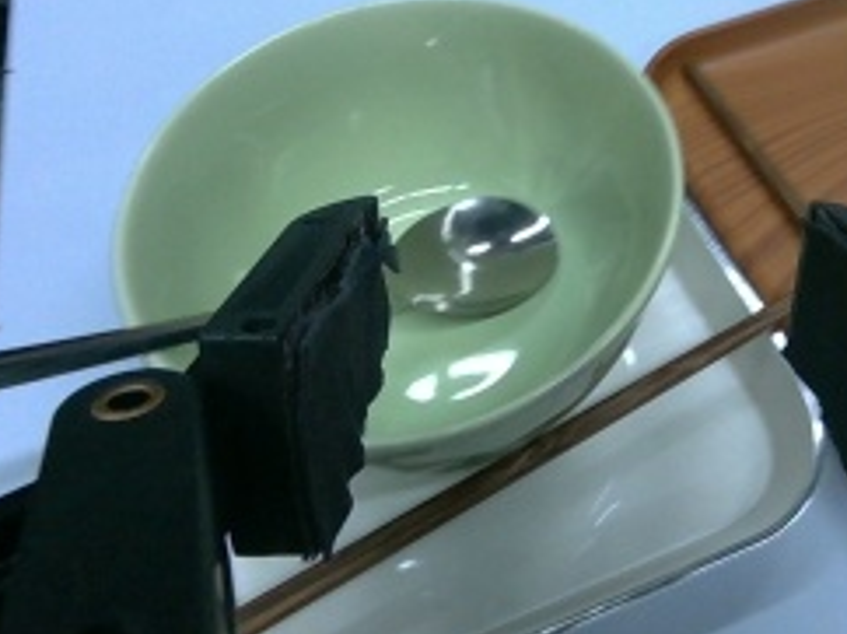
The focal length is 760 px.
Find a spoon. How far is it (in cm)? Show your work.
Location: (477, 253)
Edge pixels: (474, 197), (474, 317)
Size in pixels = 317 − 197 = 120 px
True size ≈ 3.4 cm
Depth = focal length × true size ÷ size in pixels = 760 × 3.4 ÷ 120 = 21.5 cm
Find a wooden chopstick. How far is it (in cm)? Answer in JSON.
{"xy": [376, 548], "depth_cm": 17.2}
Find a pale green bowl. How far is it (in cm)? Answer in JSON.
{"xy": [432, 99], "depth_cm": 21.1}
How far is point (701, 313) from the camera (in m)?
0.21
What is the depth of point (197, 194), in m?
0.18
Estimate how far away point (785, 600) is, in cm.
16.9
